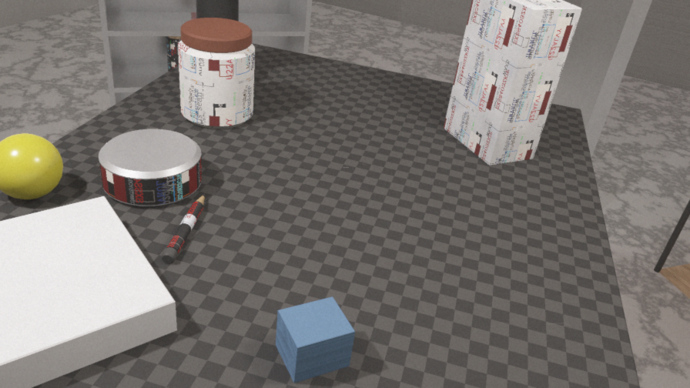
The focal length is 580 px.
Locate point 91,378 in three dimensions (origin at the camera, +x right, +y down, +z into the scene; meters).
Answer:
(-0.149, 0.108, 0.340)

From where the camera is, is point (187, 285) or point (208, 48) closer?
point (187, 285)

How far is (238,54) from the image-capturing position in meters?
0.587

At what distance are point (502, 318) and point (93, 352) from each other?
276 millimetres

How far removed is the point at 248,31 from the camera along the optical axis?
59.7cm

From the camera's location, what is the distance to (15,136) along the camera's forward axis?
1.506 ft

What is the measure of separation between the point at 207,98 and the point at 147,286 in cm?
27.7

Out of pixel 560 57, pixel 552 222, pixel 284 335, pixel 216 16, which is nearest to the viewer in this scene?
pixel 284 335

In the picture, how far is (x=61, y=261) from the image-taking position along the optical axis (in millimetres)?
382

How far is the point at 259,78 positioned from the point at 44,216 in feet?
1.275

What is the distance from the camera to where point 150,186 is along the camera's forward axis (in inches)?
18.66

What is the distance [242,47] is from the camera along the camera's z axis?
0.588 meters

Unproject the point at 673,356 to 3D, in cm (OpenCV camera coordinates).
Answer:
(84.3, 41.6, 148.4)

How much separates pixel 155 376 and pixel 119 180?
18.8 centimetres

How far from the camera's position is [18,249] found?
15.25 inches

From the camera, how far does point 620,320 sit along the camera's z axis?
434 millimetres

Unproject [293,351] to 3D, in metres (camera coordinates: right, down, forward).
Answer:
(-0.030, 0.094, 0.343)

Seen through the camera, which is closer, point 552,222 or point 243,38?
point 552,222

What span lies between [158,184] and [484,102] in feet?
1.125

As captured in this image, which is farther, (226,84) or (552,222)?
(226,84)

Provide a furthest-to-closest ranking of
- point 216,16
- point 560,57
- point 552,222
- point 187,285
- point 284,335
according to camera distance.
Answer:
point 216,16 > point 560,57 > point 552,222 > point 187,285 > point 284,335

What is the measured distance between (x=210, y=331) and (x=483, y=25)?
1.354ft

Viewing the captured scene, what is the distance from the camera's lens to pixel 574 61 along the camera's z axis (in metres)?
2.101
